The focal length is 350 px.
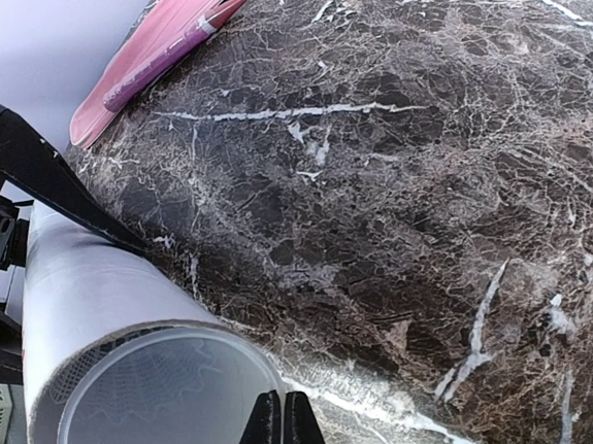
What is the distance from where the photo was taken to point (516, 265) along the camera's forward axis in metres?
0.142

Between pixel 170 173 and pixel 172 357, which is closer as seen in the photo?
pixel 172 357

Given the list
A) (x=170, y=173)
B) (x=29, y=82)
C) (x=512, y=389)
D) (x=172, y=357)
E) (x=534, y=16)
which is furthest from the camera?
(x=29, y=82)

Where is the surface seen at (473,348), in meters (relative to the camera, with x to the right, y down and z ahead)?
(0.082, 0.058, 0.142)

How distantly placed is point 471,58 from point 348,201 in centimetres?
11.5

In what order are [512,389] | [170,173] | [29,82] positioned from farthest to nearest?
[29,82] → [170,173] → [512,389]

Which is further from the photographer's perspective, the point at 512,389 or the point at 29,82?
the point at 29,82

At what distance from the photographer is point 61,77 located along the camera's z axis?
0.473 metres

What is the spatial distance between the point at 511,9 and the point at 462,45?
1.80 inches

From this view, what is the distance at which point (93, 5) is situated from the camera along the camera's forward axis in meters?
0.462

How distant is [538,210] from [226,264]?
191 mm

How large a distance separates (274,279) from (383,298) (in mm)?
68

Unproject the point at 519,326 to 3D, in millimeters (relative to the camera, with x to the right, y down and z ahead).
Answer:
(101, 46, 134)

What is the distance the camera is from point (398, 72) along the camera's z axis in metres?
0.202

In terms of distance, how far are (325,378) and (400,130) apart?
0.144 metres

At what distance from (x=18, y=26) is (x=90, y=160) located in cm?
29.2

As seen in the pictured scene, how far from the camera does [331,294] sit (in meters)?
0.189

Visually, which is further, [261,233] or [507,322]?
[261,233]

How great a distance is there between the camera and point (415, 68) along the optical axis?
0.196 metres

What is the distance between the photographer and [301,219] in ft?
0.694

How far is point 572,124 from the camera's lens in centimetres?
13.8

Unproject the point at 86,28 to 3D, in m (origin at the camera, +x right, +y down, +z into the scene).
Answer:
(-0.357, -0.336, 0.469)

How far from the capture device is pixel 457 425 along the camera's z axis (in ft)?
0.442
